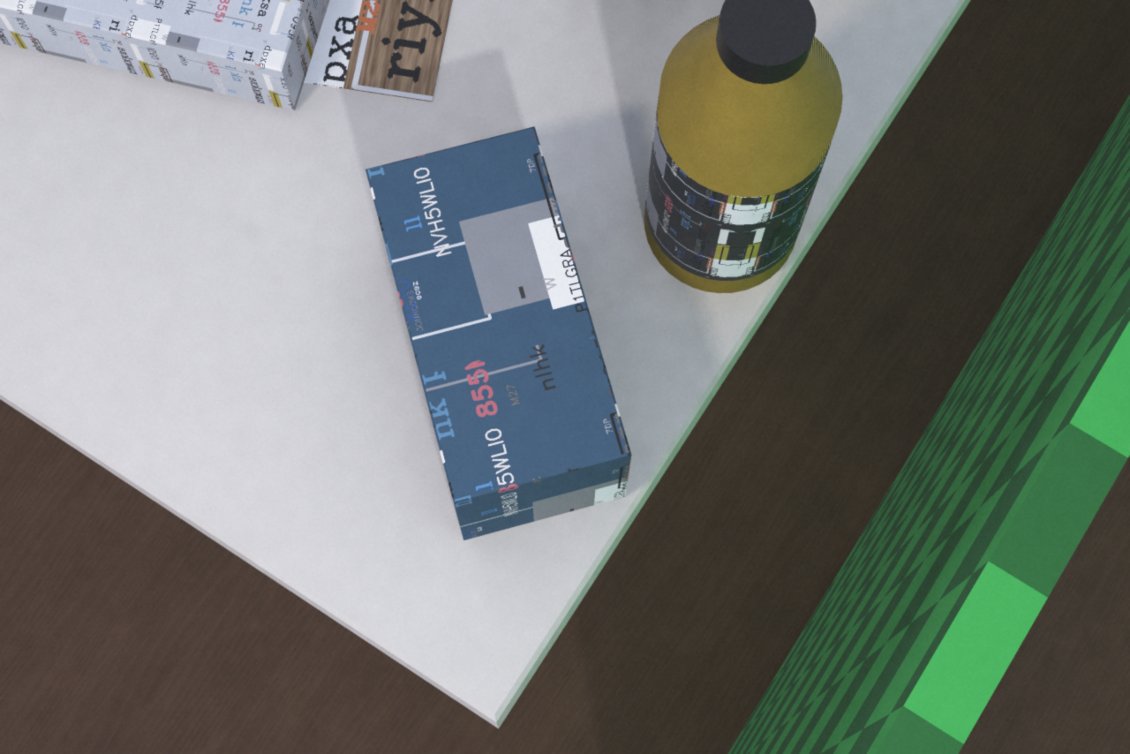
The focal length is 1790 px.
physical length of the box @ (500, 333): 5.6 in.
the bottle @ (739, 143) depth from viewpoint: 23.0 in.
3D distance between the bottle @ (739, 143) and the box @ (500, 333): 4.3 in.
